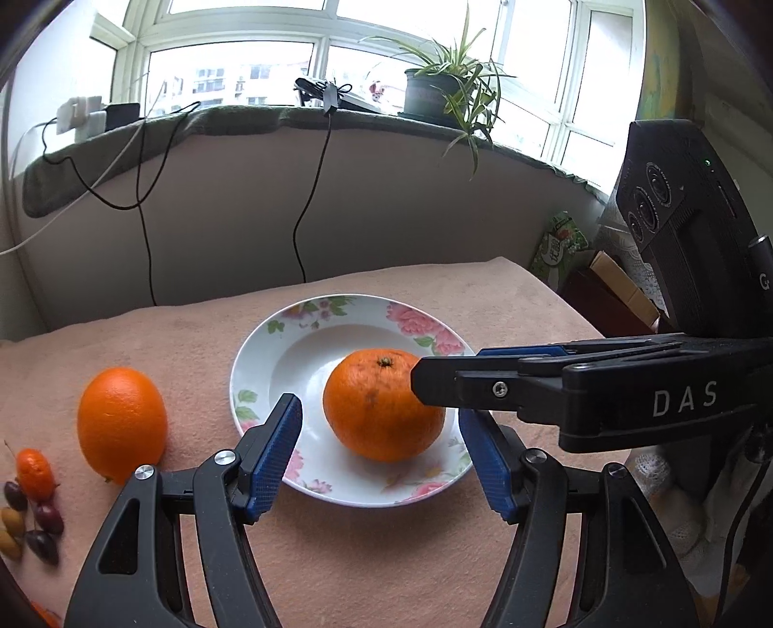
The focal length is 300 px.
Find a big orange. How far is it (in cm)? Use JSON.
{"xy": [374, 413], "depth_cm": 14.1}
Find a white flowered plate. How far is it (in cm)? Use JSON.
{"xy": [293, 349], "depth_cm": 22.0}
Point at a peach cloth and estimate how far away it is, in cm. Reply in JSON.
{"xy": [425, 563], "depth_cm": 12.4}
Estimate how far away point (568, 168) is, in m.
1.526
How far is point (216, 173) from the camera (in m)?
0.306
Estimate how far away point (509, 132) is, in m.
1.374
